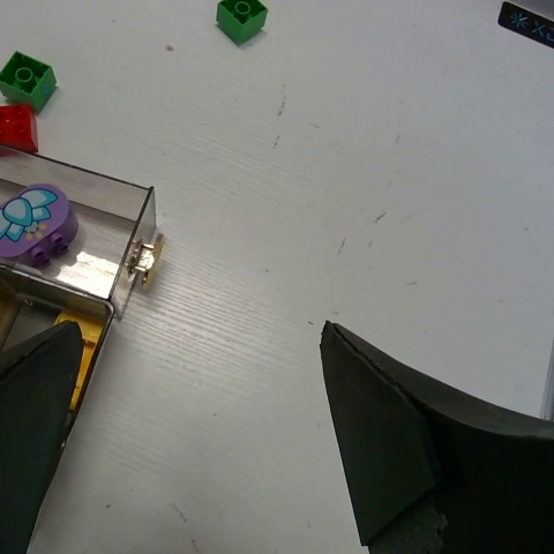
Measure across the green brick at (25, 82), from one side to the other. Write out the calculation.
Real size ≈ 3.7 cm
Opposite edges: (16, 101), (37, 60)
Size in the image = √((37 - 16)² + (101 - 60)²) = 46 px
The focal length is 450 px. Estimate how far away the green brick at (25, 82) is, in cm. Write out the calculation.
Distance from the camera = focal length · real size / size in the image = 450 · 3.7 / 46 = 36.2 cm
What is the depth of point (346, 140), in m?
0.391
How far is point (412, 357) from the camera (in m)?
0.345
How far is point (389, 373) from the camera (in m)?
0.100
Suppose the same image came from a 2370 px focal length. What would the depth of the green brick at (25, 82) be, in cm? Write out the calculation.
Distance from the camera = focal length · real size / size in the image = 2370 · 3.7 / 46 = 190.6 cm
